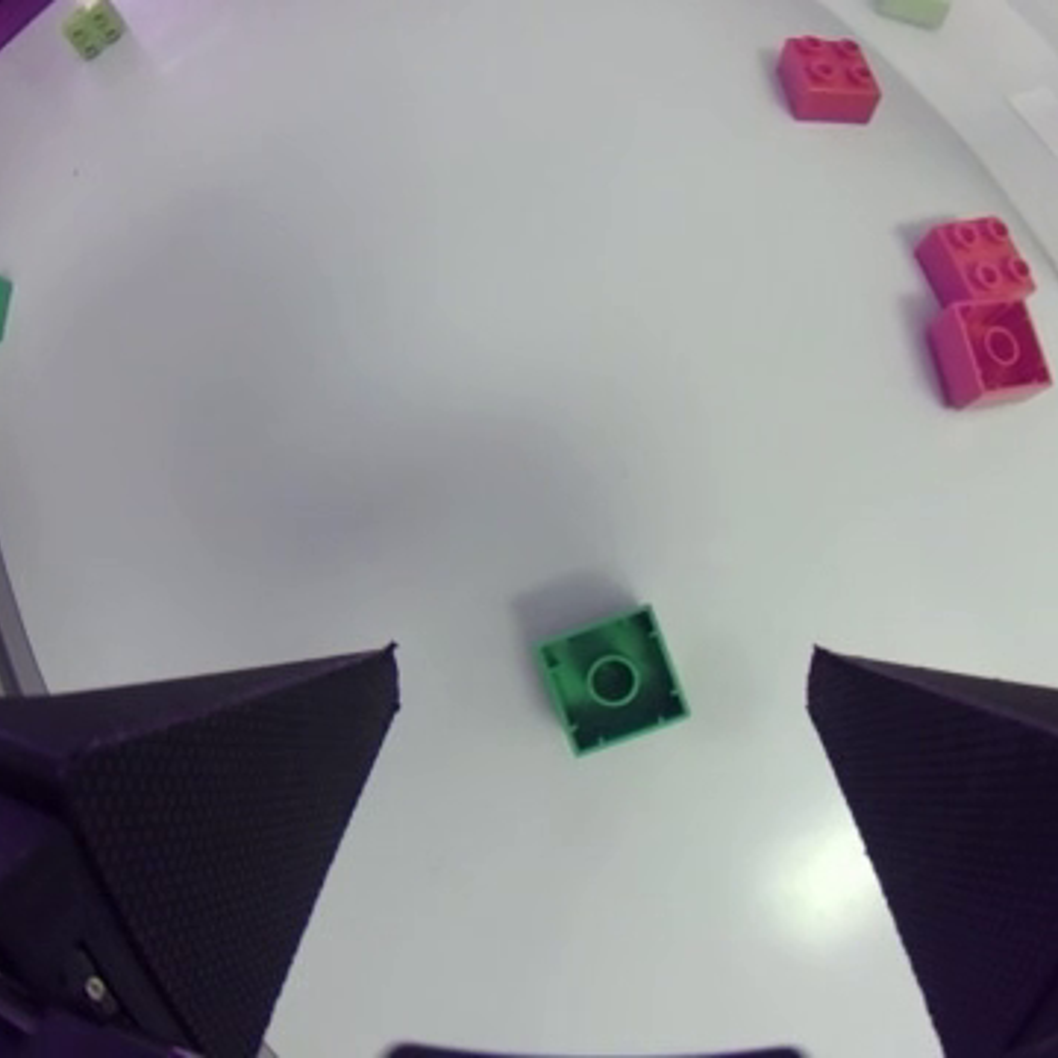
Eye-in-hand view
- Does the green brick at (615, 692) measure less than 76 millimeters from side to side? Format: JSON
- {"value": true}
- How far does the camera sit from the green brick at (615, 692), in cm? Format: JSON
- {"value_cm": 17.1}
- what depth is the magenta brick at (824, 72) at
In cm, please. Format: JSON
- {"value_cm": 20.8}
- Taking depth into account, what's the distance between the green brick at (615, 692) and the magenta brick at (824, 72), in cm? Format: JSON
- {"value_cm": 23.0}
